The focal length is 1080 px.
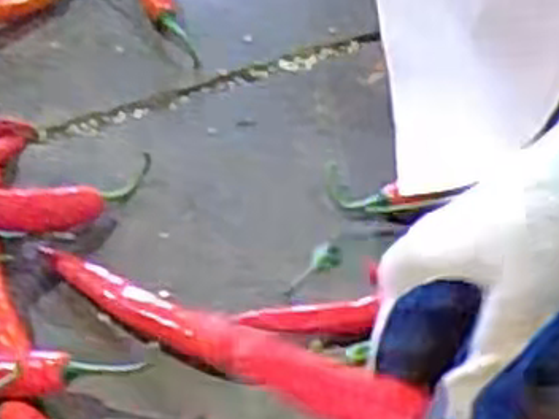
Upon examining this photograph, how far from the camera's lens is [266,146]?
2.015ft

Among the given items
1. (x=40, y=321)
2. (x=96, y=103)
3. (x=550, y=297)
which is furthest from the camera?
(x=96, y=103)

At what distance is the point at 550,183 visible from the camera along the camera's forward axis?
339mm

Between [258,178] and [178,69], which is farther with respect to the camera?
[178,69]

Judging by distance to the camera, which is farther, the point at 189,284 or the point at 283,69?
the point at 283,69

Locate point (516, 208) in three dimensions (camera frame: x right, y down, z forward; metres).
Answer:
(0.075, 0.000, 0.340)

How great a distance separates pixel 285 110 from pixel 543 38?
16.5cm

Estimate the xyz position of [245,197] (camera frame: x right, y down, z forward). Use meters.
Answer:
(-0.018, -0.006, 0.591)

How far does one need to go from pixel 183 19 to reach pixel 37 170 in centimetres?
14.5

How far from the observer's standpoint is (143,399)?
1.631ft

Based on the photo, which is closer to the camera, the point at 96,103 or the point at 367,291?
the point at 367,291

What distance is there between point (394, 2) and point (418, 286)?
0.345m

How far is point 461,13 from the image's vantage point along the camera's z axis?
599 mm

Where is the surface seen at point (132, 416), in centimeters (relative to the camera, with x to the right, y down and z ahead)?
(-6.8, 9.5, 49.2)

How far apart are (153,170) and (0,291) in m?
0.122

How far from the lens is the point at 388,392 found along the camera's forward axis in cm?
36.5

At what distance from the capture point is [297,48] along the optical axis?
677 mm

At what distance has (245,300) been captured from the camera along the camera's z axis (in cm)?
54.6

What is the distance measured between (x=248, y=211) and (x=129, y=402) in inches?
5.36

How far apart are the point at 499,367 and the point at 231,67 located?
0.373 meters

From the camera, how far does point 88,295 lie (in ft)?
1.755

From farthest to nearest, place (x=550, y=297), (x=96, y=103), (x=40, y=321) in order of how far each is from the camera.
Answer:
(x=96, y=103) → (x=40, y=321) → (x=550, y=297)

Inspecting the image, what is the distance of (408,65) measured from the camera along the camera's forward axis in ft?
2.074
